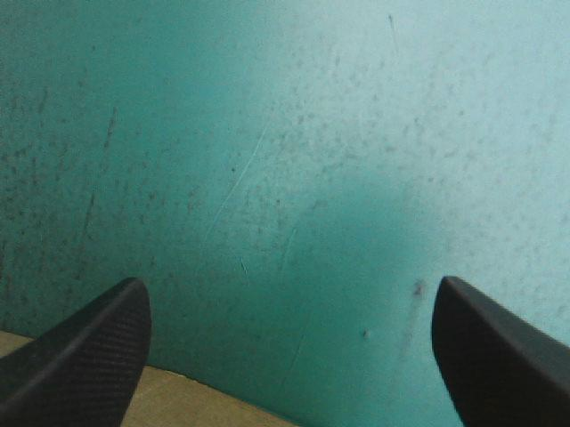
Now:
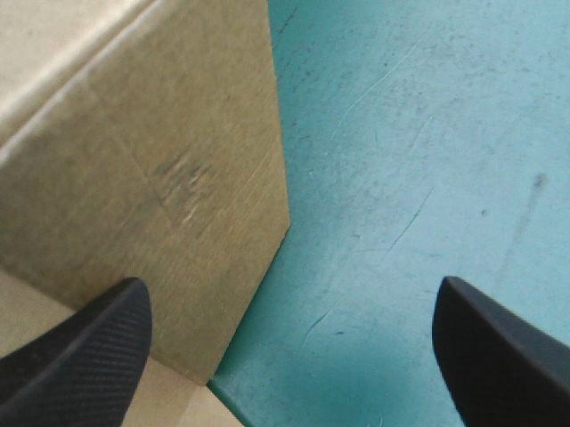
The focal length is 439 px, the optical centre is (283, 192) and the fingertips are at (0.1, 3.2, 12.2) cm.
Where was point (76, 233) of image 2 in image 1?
out of view
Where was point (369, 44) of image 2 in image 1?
[209, 146]
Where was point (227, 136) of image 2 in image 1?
out of view
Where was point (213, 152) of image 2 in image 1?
out of view
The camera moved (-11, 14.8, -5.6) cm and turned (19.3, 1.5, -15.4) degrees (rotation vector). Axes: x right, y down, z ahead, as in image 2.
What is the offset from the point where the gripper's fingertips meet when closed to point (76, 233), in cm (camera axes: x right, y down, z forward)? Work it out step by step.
In image 1: out of view, so can't triangulate
Depth by eye: about 9.5 cm
Right of the camera = (x - centre x) * depth / focal length = (76 - 283) * 9.5 / 439 = -4.5 cm
Down from the camera = (y - centre y) * depth / focal length = (233 - 192) * 9.5 / 439 = 0.9 cm
From the fingertips = (right, down, depth) - fingertips = (-4.5, 0.9, 9.5) - (0.1, 3.2, 12.2) = (-4.6, -2.3, -2.7) cm
Between the fingers? no
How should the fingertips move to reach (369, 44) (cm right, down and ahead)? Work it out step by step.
In image 1: (209, 146)
Lens distortion: small
Without the rotation = (209, 146) rotated by (-19.3, -1.5, 15.4) degrees = (191, 274)
Shift in y = 274 - 44 = 230 px
Pixels from centre = 274 - 192 = 82 px
Depth = (focal length * move down - pixels from centre * move ahead) / shift = (439 * 14.8 - 82 * (-5.6)) / 230 = (6497.2 - (-459.2)) / 230 = 6956.4 / 230 = 30.2 cm
Right of the camera = (x - centre x) * depth / focal length = (369 - 283) * 30.2 / 439 = 5.9 cm
Down from the camera = (y - centre y) * depth / focal length = (44 - 192) * 30.2 / 439 = -10.2 cm
From the fingertips = (right, down, depth) - fingertips = (5.9, -10.2, 30.2) - (0.1, 3.2, 12.2) = (5.8, -13.4, 18.0) cm
Between the fingers? no
